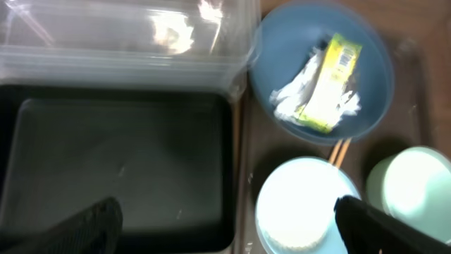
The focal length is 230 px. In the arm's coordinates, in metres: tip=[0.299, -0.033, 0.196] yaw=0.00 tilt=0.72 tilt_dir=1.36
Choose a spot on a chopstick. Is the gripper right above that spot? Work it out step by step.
Chopstick: pixel (340, 149)
Going straight down, the gripper lands at: (196, 192)
Gap right in the picture ≈ 0.205 m
Gap up in the picture ≈ 0.060 m
Picture right, in the arm's axes = (cos(yaw), sin(yaw)) = (cos(0.00), sin(0.00)) = (1.000, 0.000)
Picture up, in the arm's axes = (-sin(yaw), cos(yaw)) = (0.000, 1.000)
Move = gap right × picture right + gap up × picture up = 0.205 × (1.000, 0.000) + 0.060 × (0.000, 1.000) = (0.205, 0.060) m
Target = tip + move = (0.299, -0.033) + (0.205, 0.060) = (0.504, 0.027) m
Distance to move = √(0.205² + 0.060²) = 0.214 m
Lined up (within 0.02 m)? 0.214 ≥ 0.02, so no
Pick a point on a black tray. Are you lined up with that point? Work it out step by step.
Black tray: pixel (132, 145)
Going straight down, the gripper lands at: (196, 192)
Gap right in the picture ≈ -0.083 m
Gap up in the picture ≈ 0.056 m
Picture right, in the arm's axes = (cos(yaw), sin(yaw)) = (cos(0.00), sin(0.00)) = (1.000, 0.000)
Picture up, in the arm's axes = (-sin(yaw), cos(yaw)) = (0.000, 1.000)
Move = gap right × picture right + gap up × picture up = -0.083 × (1.000, 0.000) + 0.056 × (0.000, 1.000) = (-0.083, 0.056) m
Target = tip + move = (0.299, -0.033) + (-0.083, 0.056) = (0.216, 0.023) m
Distance to move = √((-0.083)² + 0.056²) = 0.100 m
Lined up (within 0.02 m)? 0.100 ≥ 0.02, so no
